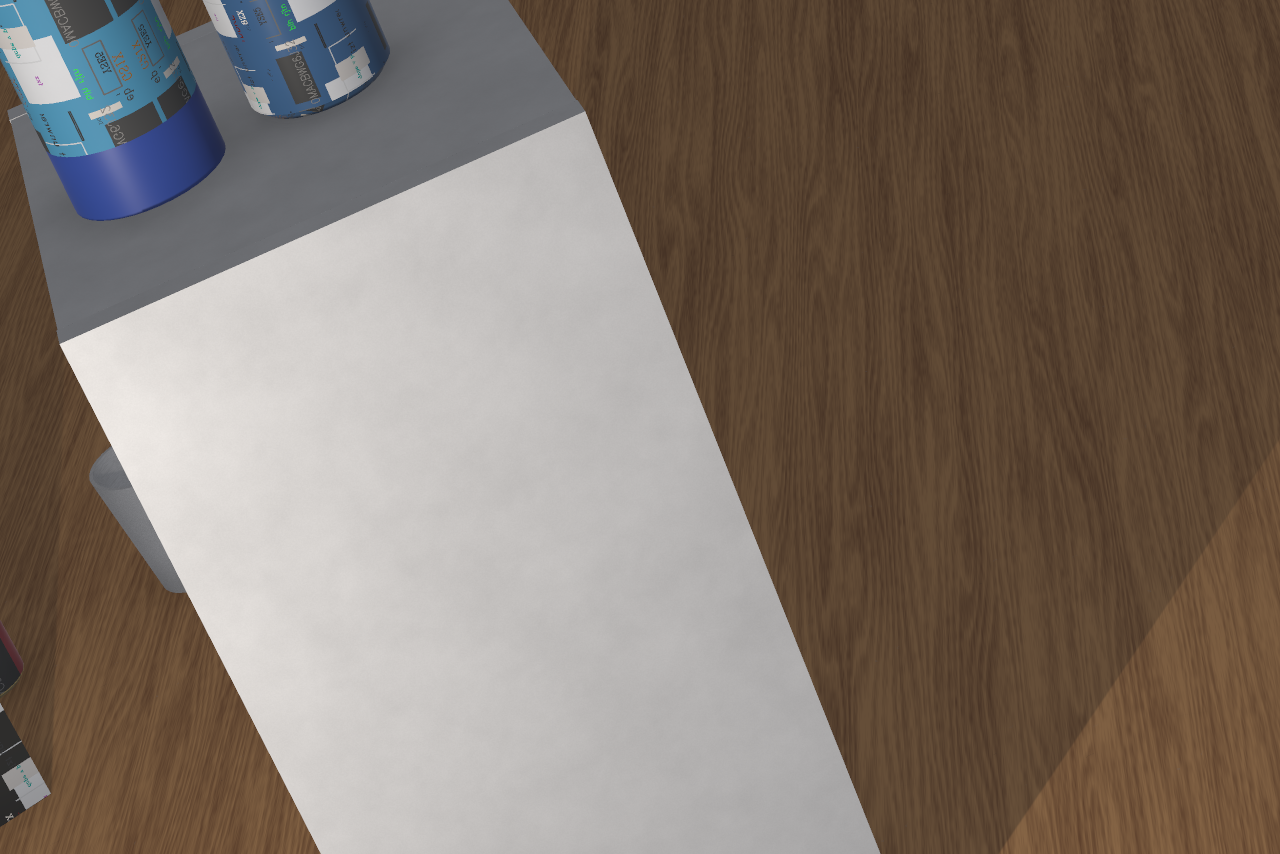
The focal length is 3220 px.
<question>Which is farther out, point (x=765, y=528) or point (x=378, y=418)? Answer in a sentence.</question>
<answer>Comparing how far point (x=765, y=528) and point (x=378, y=418) are from the camera, the farther is point (x=765, y=528).</answer>
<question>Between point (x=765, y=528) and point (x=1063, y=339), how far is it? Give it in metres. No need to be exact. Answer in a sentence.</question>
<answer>Measured point to point, point (x=1063, y=339) and point (x=765, y=528) are 0.3 metres apart.</answer>
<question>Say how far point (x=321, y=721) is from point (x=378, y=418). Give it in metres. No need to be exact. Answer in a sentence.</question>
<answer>In the real scene, point (x=321, y=721) and point (x=378, y=418) are separated by 0.2 metres, point to point.</answer>
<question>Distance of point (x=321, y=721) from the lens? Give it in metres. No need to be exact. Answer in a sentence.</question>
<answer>The distance from the camera to point (x=321, y=721) is 1.7 metres.</answer>
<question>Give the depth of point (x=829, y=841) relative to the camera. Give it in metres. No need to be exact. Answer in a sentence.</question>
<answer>The image puts point (x=829, y=841) at a depth of 1.8 metres.</answer>
